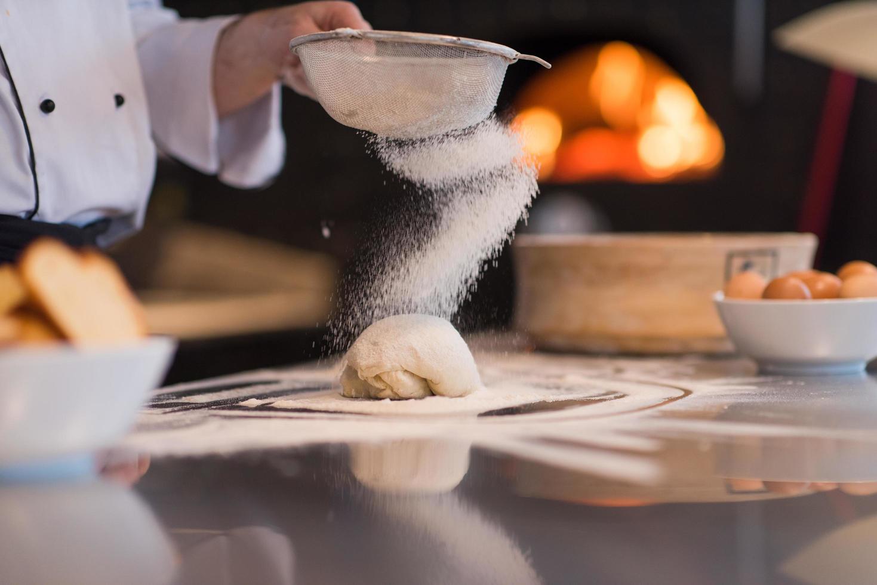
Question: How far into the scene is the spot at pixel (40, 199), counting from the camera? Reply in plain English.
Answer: I'd say 127.7 centimeters.

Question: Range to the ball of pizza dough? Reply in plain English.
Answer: 115.1 centimeters from the camera.

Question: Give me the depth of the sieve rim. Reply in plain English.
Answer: 111.3 centimeters.

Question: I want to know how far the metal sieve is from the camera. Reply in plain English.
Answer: I'd say 114.7 centimeters.

